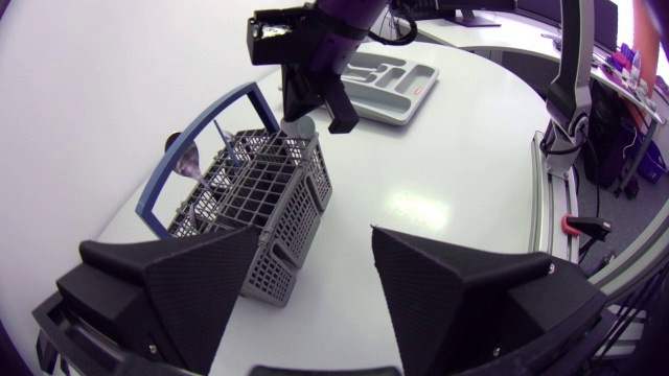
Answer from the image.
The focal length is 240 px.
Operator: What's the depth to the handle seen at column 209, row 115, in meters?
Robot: 0.220 meters
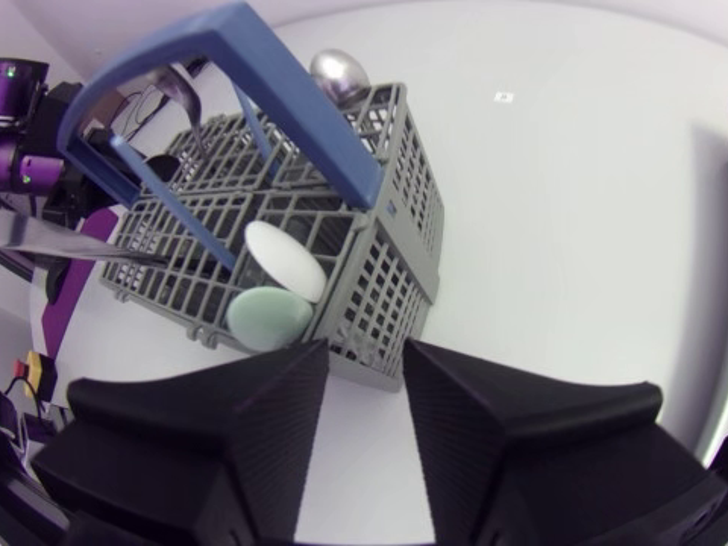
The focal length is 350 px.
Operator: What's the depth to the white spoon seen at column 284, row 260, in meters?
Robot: 0.112 meters
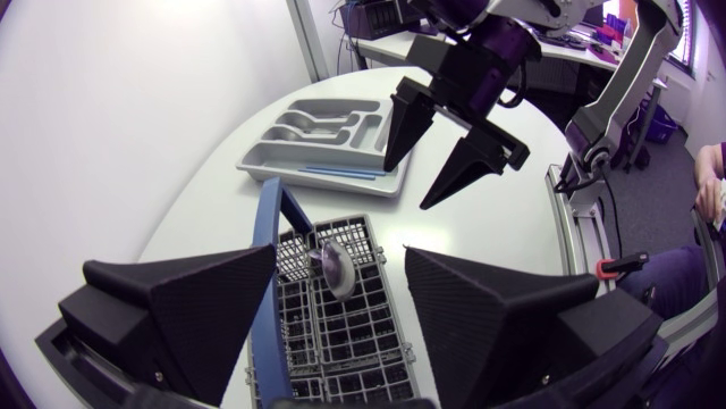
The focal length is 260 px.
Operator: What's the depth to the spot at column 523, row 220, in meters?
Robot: 0.350 meters
